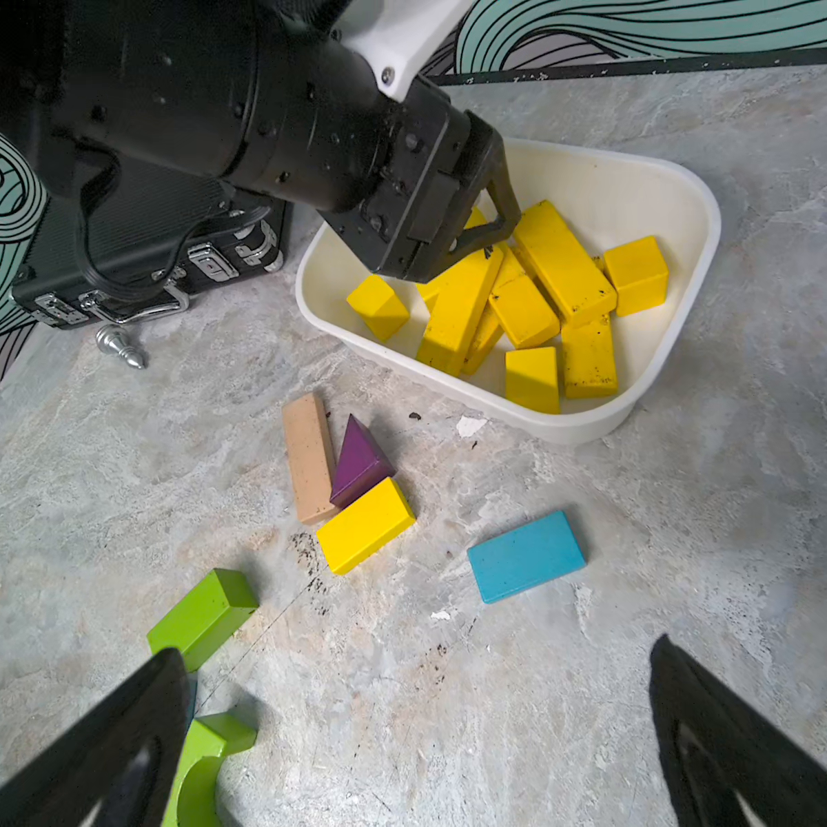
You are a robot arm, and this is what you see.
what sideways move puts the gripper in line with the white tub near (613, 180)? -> Right: 12.4 centimetres.
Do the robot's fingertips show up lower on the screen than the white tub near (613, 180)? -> Yes.
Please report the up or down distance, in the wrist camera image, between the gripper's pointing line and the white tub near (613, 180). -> Up: 7.7 centimetres.
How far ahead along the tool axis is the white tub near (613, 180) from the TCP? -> Approx. 25.2 centimetres.
